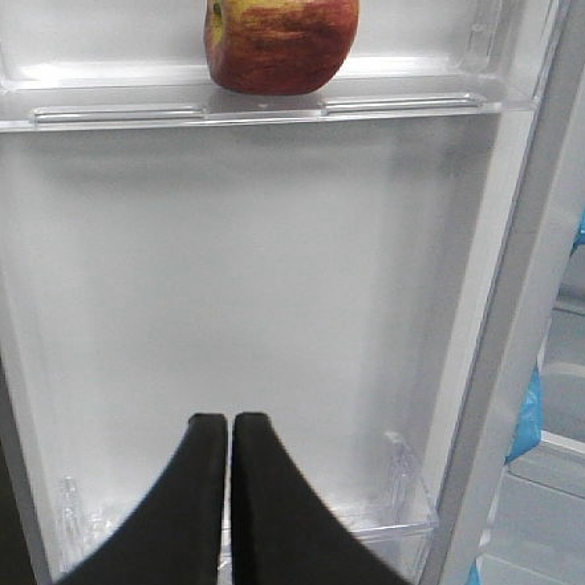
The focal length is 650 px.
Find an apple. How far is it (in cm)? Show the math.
Location: (268, 47)
Opposite edges: (206, 47), (349, 47)
Size in pixels = 349 - 206 = 143 px
Actual size ≈ 6.6 cm
Distance = focal length × actual size / size in pixels = 650 × 6.6 / 143 = 30.0 cm
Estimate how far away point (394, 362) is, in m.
0.46
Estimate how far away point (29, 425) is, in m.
0.41
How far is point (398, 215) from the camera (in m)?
0.40
